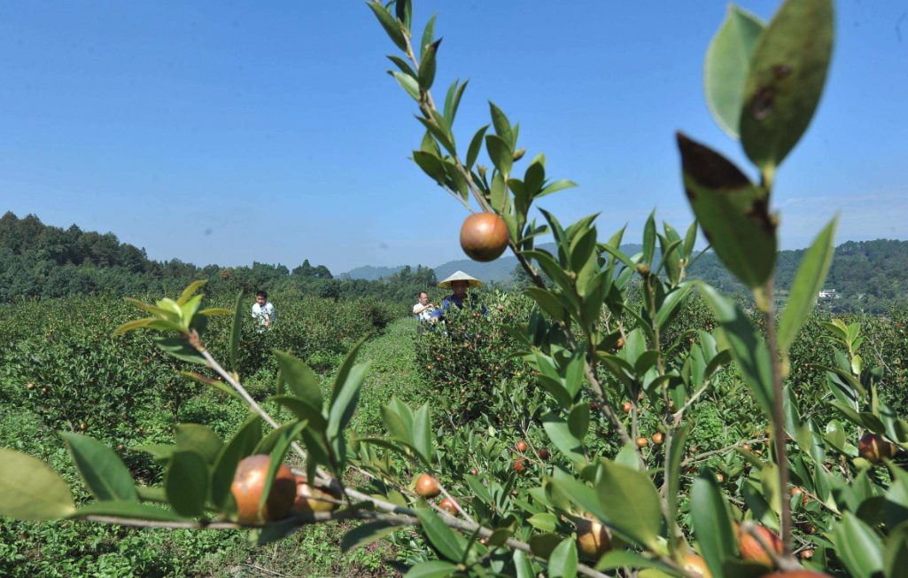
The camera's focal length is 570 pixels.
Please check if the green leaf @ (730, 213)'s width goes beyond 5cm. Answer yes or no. no
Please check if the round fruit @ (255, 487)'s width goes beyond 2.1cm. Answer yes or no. yes
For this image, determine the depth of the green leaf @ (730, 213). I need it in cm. 22.4cm
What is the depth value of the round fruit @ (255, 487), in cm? 27.2cm
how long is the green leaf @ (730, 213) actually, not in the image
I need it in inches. 2.6in
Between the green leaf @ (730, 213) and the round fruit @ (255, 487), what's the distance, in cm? 24.4cm
